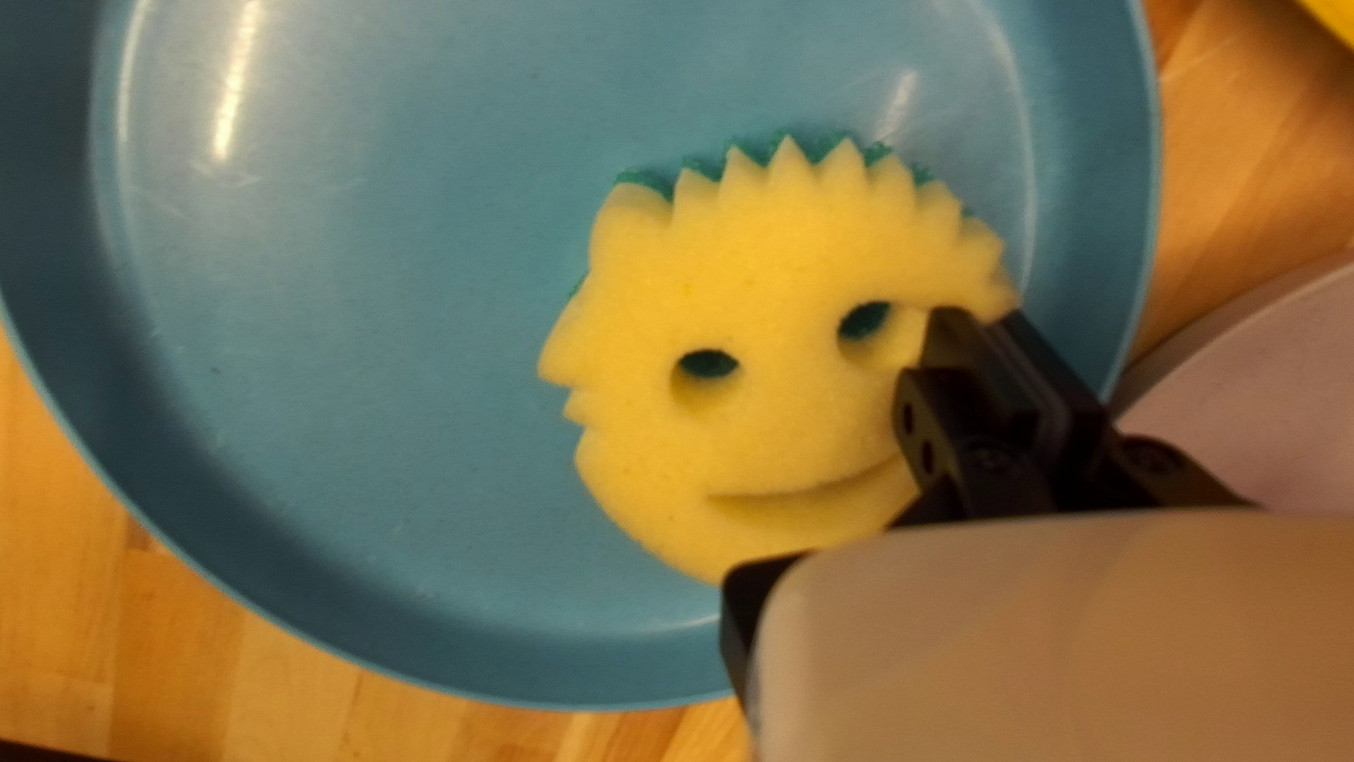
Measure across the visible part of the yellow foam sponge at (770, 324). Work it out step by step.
Real size ~ 9.7 cm
Edges: (651, 552), (860, 155)
Apparent size = sqrt((860 - 651)**2 + (552 - 155)**2) = 449 px
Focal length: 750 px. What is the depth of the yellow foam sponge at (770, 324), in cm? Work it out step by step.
Distance from the camera = focal length * real size / apparent size = 750 * 9.7 / 449 = 16.2 cm
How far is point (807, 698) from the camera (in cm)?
6.5
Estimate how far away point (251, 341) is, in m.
0.185
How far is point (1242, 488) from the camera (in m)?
0.219
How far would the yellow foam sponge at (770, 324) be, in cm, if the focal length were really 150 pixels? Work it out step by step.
Distance from the camera = focal length * real size / apparent size = 150 * 9.7 / 449 = 3.2 cm
